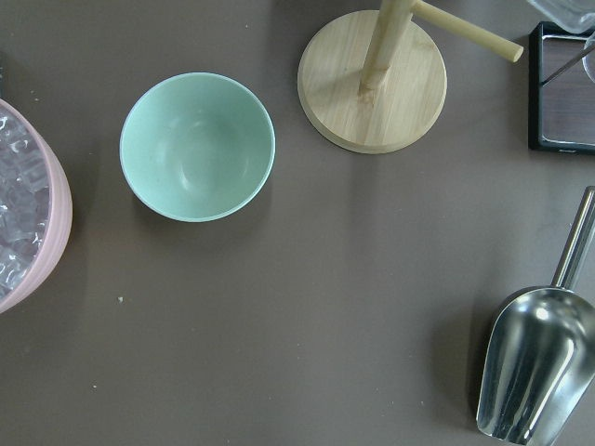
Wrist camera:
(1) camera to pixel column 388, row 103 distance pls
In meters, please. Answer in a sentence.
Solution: Pixel column 388, row 103 has a depth from the camera of 0.426 meters.
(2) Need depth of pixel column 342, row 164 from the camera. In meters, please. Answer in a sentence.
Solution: The camera is separated from pixel column 342, row 164 by 0.430 meters.
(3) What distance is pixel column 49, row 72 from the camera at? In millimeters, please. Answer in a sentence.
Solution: Measured from the camera, pixel column 49, row 72 is 441 millimeters away.
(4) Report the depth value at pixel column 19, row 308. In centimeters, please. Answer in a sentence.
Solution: Pixel column 19, row 308 has a depth from the camera of 40.7 centimeters.
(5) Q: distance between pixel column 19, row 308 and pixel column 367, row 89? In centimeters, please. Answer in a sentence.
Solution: The actual distance between pixel column 19, row 308 and pixel column 367, row 89 is close to 39.6 centimeters.
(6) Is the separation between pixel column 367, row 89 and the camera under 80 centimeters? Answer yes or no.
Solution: yes
